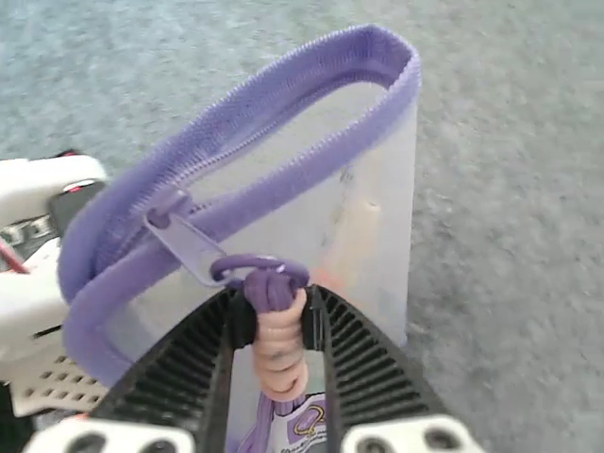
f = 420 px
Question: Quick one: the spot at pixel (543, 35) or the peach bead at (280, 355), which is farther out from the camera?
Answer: spot at pixel (543, 35)

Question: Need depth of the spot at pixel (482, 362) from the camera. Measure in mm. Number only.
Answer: 281

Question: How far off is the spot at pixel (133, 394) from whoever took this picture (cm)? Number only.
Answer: 8.2

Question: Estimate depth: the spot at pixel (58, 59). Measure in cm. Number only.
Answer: 35.4

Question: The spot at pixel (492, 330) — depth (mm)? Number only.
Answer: 288

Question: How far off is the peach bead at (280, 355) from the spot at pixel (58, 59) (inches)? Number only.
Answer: 14.0

